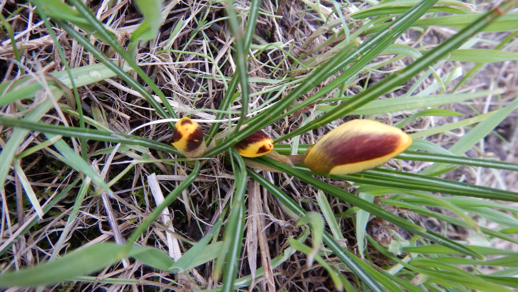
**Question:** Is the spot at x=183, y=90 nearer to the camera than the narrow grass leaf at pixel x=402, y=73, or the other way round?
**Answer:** The narrow grass leaf at pixel x=402, y=73

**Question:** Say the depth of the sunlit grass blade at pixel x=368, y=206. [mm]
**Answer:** 84 mm

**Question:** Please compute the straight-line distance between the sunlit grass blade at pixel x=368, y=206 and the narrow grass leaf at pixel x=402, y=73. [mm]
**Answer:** 36 mm

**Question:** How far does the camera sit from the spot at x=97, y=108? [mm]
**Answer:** 108 mm

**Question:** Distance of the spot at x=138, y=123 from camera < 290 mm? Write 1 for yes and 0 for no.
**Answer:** 1

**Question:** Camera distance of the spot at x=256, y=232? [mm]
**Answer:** 111 mm

